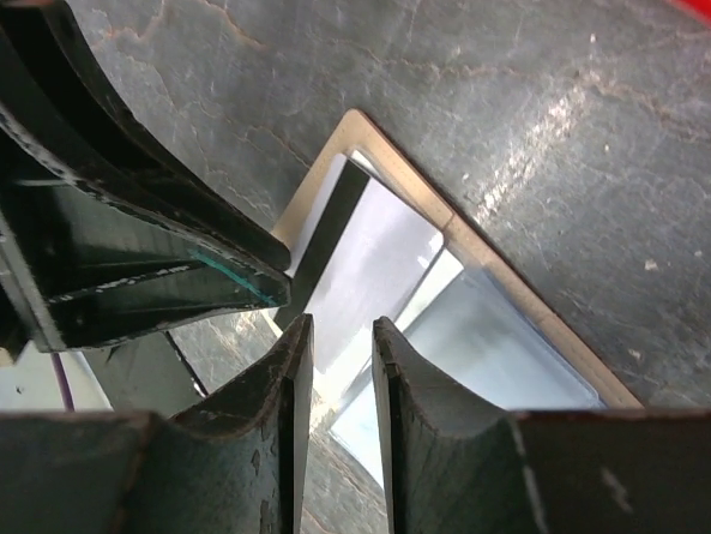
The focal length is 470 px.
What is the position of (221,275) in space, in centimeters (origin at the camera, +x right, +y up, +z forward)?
(-4.9, -0.3, 16.9)

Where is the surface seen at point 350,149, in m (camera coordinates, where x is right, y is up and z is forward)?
(-0.002, 0.045, 0.181)

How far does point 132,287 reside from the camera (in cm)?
16.5

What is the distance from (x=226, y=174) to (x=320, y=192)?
64 millimetres

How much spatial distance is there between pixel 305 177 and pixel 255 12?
0.07 m

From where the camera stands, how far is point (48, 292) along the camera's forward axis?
0.481ft

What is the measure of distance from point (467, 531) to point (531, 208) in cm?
11.1

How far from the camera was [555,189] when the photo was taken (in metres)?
0.14

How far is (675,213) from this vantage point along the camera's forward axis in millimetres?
122

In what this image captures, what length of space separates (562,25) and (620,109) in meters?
0.03

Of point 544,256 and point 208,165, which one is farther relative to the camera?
point 208,165

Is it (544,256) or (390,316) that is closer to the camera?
(544,256)

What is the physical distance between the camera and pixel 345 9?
0.17 metres

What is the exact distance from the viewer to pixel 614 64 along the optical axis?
0.12 m

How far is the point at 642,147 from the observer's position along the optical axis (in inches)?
4.87

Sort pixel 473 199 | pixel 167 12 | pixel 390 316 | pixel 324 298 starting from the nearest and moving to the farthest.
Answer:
pixel 473 199 < pixel 390 316 < pixel 324 298 < pixel 167 12

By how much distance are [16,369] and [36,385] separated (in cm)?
6.0

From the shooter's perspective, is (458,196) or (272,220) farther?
(272,220)

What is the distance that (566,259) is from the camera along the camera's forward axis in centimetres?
14.0

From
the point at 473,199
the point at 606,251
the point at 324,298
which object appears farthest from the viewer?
the point at 324,298

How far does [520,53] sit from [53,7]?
0.14m

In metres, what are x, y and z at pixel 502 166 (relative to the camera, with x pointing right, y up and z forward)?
(0.046, 0.031, 0.147)

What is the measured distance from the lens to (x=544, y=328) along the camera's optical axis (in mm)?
147
